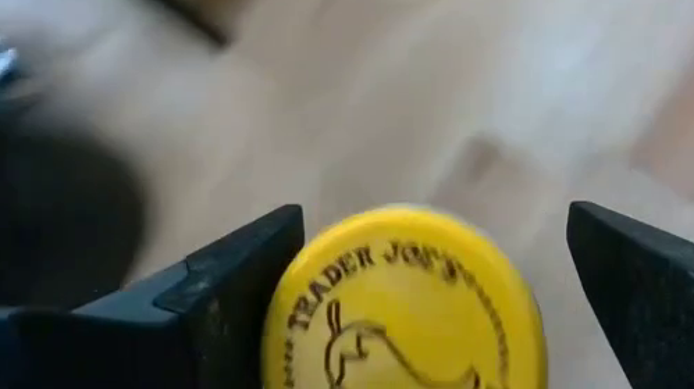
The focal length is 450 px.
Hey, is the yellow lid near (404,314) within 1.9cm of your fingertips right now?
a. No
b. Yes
a. No
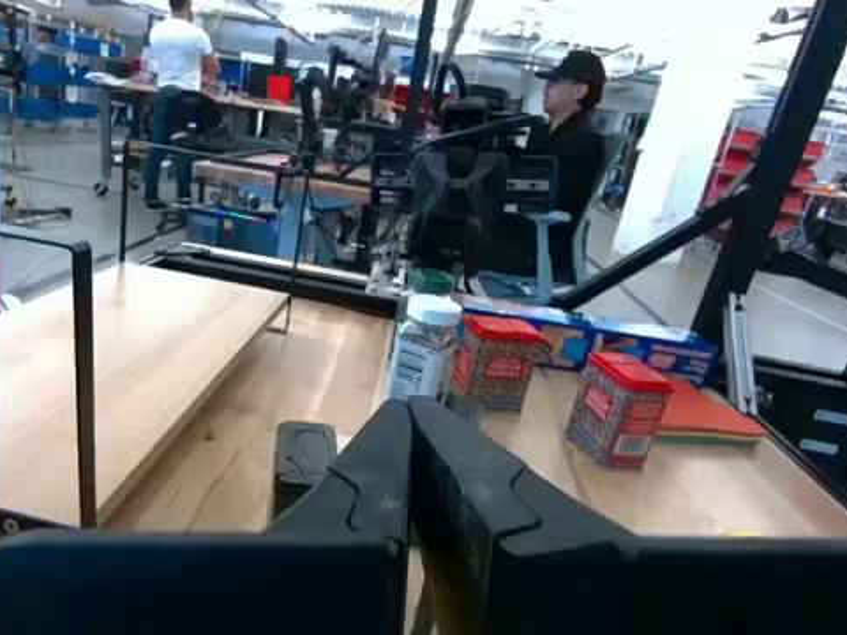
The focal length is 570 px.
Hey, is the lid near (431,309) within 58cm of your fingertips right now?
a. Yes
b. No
a. Yes
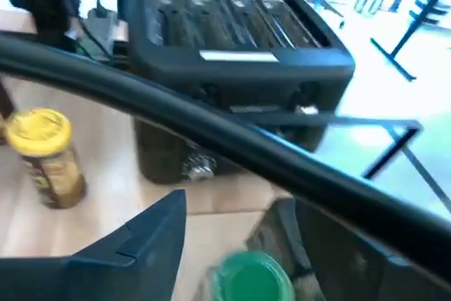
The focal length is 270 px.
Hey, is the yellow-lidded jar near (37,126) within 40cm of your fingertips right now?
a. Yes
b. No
a. Yes
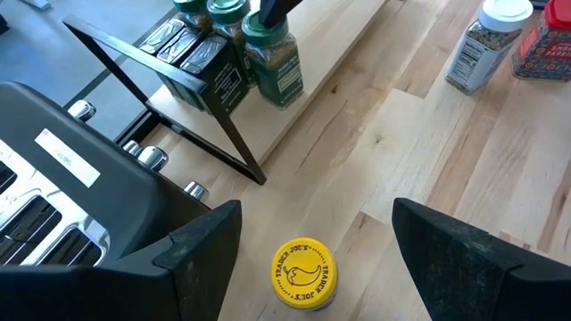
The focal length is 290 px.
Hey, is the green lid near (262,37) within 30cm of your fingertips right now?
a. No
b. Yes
b. Yes
